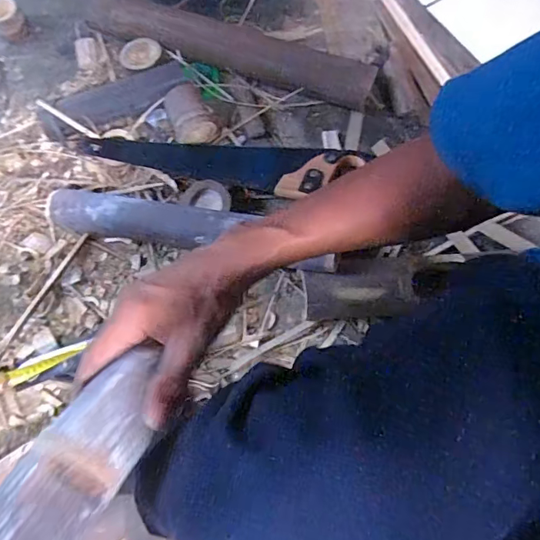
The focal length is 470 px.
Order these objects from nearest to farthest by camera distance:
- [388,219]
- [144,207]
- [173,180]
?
[388,219]
[144,207]
[173,180]

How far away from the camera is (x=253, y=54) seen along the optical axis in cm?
72.1

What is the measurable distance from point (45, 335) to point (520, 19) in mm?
931

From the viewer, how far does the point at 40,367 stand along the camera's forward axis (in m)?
0.644

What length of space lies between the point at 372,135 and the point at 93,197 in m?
0.432

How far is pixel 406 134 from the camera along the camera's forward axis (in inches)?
27.97

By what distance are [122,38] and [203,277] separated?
61.4 cm

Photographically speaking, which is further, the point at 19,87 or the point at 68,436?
the point at 19,87

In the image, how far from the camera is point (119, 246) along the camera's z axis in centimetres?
70.2

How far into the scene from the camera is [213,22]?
28.59 inches

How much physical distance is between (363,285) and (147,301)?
34.4 cm

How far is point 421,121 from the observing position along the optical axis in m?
0.708

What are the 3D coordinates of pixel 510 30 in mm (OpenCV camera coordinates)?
(418, -421, 811)

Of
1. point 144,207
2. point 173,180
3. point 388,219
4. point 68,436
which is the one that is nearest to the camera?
point 68,436

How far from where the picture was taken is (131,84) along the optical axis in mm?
724

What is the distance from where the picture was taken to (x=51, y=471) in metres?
0.284

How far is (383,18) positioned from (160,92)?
0.389 metres

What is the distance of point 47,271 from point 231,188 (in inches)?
12.05

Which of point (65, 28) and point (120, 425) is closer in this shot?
point (120, 425)

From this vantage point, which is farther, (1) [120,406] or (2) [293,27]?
(2) [293,27]

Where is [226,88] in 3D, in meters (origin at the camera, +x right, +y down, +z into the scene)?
(-0.072, -0.293, 0.730)

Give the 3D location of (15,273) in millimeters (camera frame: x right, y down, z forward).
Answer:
(-389, 4, 689)

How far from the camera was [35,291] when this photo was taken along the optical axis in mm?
682
